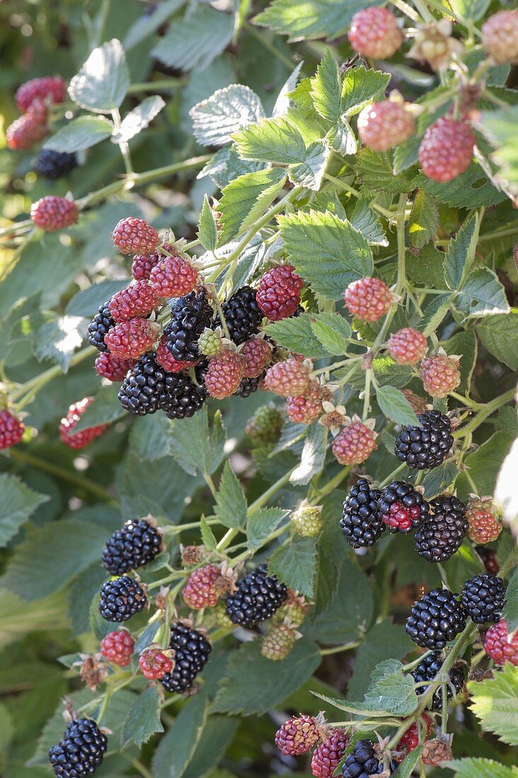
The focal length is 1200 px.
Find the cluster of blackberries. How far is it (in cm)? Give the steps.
Location: (404, 518)
Opposite edges: (343, 506), (466, 530)
Size in pixels = √((466 − 343)² + (530 − 506)²) = 125 px
Actual size ≈ 4.3 cm
Depth = focal length × actual size ÷ size in pixels = 1200 × 4.3 ÷ 125 = 41.3 cm
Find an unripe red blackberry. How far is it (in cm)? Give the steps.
Location: (446, 149)
Opposite edges: (433, 180), (458, 121)
Size in pixels = √((458 − 433)² + (180 − 121)²) = 64 px
Actual size ≈ 1.9 cm
Depth = focal length × actual size ÷ size in pixels = 1200 × 1.9 ÷ 64 = 35.6 cm
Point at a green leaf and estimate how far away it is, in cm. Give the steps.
Location: (264, 678)
Opposite edges: (213, 705), (318, 653)
Size in pixels = √((318 − 213)² + (705 − 653)²) = 117 px
Actual size ≈ 5.3 cm
Depth = focal length × actual size ÷ size in pixels = 1200 × 5.3 ÷ 117 = 54.4 cm
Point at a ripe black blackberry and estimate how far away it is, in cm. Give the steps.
Location: (185, 658)
Opposite edges: (177, 693), (192, 629)
Size in pixels = √((192 − 177)² + (693 − 629)²) = 66 px
Actual size ≈ 2.6 cm
Depth = focal length × actual size ÷ size in pixels = 1200 × 2.6 ÷ 66 = 47.3 cm
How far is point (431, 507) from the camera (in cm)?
41.7
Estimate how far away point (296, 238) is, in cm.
41.6
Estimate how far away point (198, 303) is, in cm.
42.1
